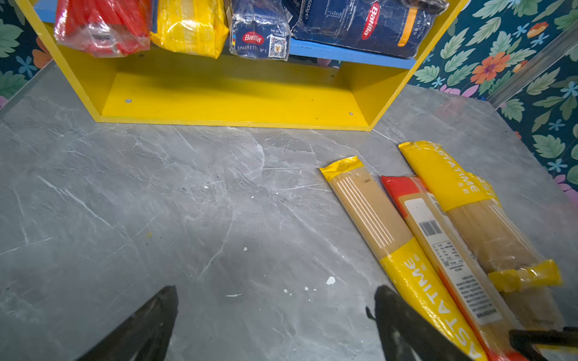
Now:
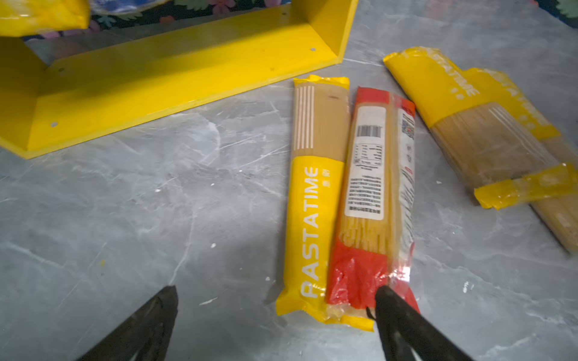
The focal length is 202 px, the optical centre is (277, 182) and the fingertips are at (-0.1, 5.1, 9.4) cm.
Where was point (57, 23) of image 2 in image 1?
[203, 51]
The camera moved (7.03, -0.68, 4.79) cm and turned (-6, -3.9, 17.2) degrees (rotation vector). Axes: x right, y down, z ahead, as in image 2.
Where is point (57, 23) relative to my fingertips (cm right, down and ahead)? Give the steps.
In image 1: (203, 51)
Lens distortion: small
Corrected for the turn = (203, 51) rotated by (6, 3.9, -17.2) degrees = (174, 51)
Shift in x = 174 - 57 = 117 px
Pixels from centre = 174 - 277 = -103 px
Depth = (focal length * move right - pixels from centre * move ahead) / shift = (202 * 7.03 - (-103) * 4.79) / 117 = (1420.06 - (-493.37)) / 117 = 1913.43 / 117 = 16.4 cm
Right of the camera ≈ -17.9 cm
Down from the camera ≈ -12.2 cm
Offset = (right, down, depth) - fingertips = (-17.9, -12.2, 16.4) - (-0.1, 5.1, 9.4) = (-17.8, -17.3, 7.0) cm
Between the fingers? no
